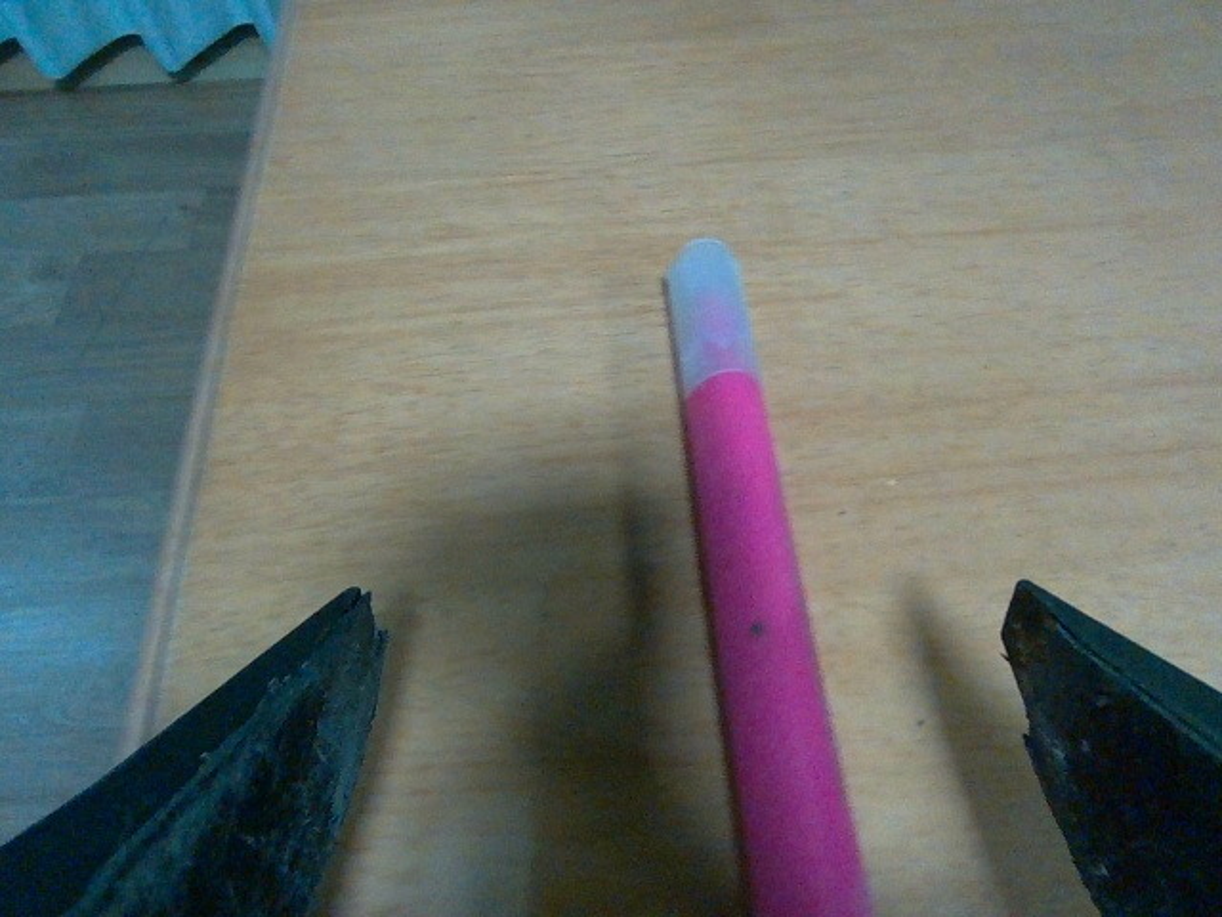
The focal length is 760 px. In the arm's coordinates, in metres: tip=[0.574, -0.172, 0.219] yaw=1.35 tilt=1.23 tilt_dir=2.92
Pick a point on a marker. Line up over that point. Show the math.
Marker: pixel (755, 614)
Going straight down, the gripper lands at: (667, 699)
Offset right in the picture ≈ 0.013 m
Offset up in the picture ≈ 0.008 m
Picture right, in the arm's axes = (cos(yaw), sin(yaw)) = (cos(1.35), sin(1.35)) = (0.219, 0.976)
Picture up, in the arm's axes = (-sin(yaw), cos(yaw)) = (-0.976, 0.219)
Move = offset right * picture right + offset up * picture up = 0.013 * (0.219, 0.976) + 0.008 * (-0.976, 0.219) = (-0.005, 0.014) m
Goal = tip + move = (0.574, -0.172) + (-0.005, 0.014) = (0.569, -0.158) m
Distance to move = sqrt((-0.005)^2 + 0.014^2) = 0.015 m
Lined up before moving (within 0.02 m)? 0.015 < 0.02, so yes
